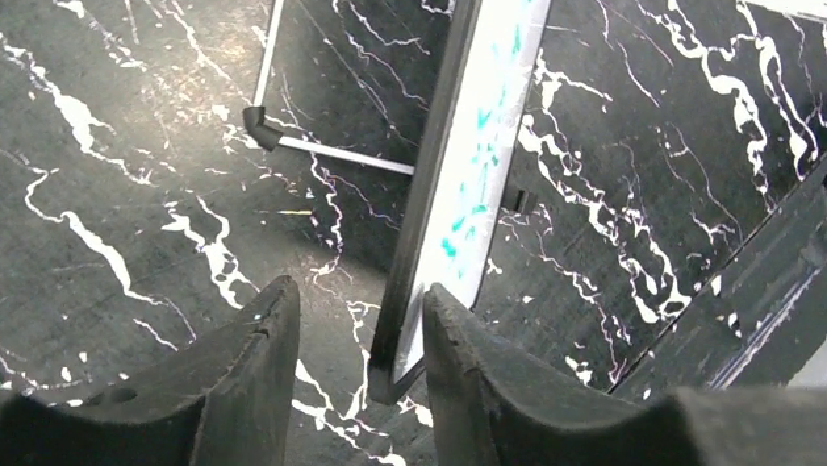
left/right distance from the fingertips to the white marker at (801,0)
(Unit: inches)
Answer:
The side-to-side move that centers the gripper on the white marker at (801,0) is 5.9 inches to the right.
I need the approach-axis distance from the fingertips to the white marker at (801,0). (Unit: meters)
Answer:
In the gripper's forward direction, the gap from the tips to the white marker at (801,0) measures 0.099 meters.
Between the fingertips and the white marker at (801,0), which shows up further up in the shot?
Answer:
In the shot, the white marker at (801,0) appears further up.
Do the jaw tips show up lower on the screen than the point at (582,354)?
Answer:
No.
